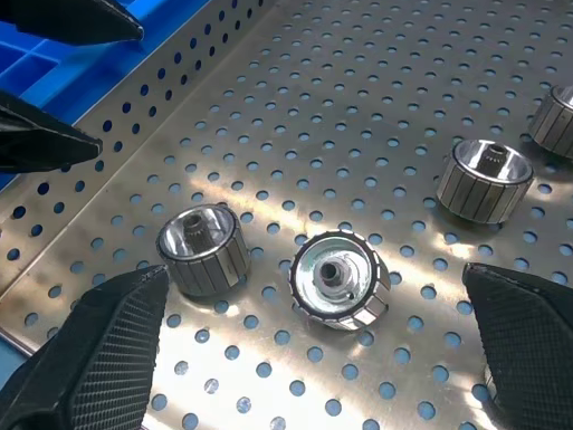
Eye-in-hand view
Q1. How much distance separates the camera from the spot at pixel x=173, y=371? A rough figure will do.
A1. It's roughly 0.18 m from the lens.

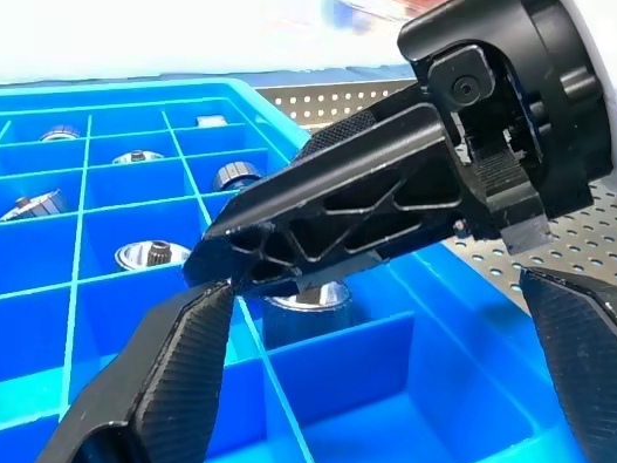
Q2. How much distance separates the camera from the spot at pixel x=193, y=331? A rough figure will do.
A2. It's roughly 0.08 m from the lens.

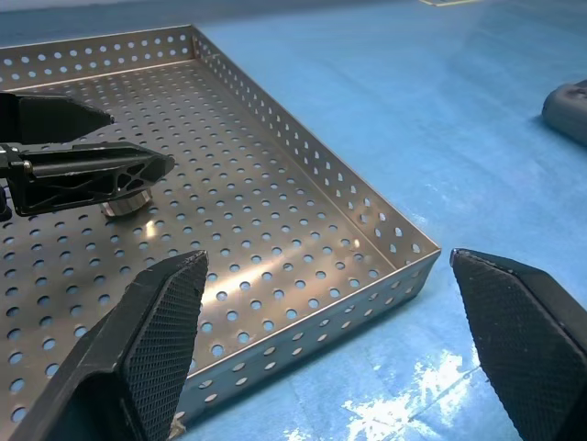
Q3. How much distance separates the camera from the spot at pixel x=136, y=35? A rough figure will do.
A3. It's roughly 0.36 m from the lens.

